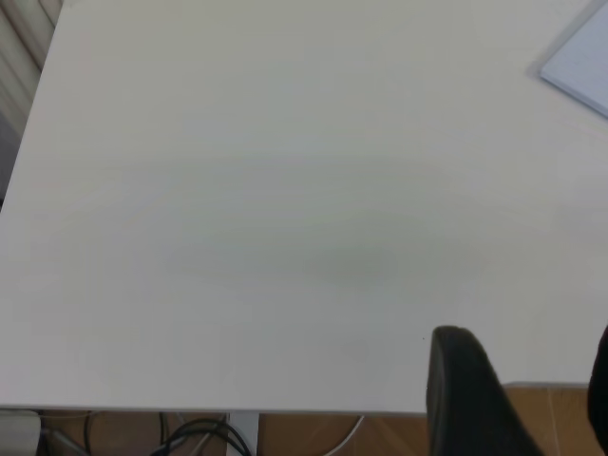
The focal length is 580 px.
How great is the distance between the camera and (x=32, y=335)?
0.475m

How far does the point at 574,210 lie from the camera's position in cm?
51.1

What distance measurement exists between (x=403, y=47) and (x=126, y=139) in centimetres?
29.2

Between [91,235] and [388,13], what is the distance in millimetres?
376

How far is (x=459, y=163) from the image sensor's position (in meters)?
0.536

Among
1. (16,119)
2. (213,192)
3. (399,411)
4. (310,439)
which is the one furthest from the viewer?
(310,439)

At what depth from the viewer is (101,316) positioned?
0.480 metres

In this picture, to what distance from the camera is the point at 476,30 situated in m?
0.605

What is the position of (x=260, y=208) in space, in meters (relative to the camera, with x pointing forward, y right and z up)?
(0.522, -0.045, 0.024)

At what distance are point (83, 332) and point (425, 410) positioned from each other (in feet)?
1.428

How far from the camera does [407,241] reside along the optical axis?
502 mm

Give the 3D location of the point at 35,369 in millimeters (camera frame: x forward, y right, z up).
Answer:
(462, -216, -106)

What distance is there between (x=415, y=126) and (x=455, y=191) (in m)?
0.078

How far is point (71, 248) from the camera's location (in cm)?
50.9

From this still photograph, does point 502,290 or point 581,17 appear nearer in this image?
point 502,290

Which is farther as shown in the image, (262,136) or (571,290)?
(262,136)

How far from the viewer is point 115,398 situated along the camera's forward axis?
450 millimetres

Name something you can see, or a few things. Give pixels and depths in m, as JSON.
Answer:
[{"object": "bag", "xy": [579, 66], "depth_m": 0.579}]
